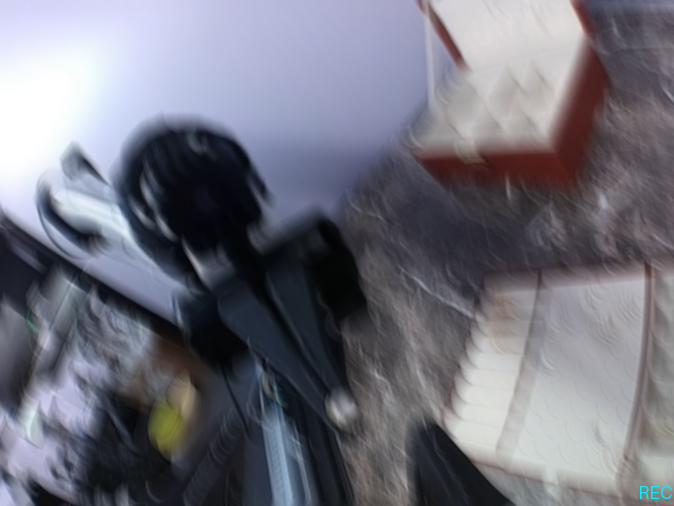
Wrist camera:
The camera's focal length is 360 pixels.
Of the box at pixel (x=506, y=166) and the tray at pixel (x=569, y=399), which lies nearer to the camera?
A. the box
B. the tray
B. the tray
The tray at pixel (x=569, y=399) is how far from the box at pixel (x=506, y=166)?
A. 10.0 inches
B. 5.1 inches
A. 10.0 inches
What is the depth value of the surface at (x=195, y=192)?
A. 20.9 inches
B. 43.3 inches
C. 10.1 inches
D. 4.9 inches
D. 4.9 inches
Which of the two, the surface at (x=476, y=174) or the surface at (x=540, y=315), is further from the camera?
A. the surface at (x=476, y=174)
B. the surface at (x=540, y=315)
A. the surface at (x=476, y=174)
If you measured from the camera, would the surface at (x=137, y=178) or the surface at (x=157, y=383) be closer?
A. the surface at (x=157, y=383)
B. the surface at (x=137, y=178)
B. the surface at (x=137, y=178)
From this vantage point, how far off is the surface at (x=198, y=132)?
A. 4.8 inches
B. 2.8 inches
A. 4.8 inches
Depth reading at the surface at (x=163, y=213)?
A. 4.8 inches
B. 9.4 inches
A. 4.8 inches
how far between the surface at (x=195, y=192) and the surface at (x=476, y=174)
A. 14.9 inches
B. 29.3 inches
A. 14.9 inches
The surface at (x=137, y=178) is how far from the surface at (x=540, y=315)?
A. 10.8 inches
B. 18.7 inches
A. 10.8 inches
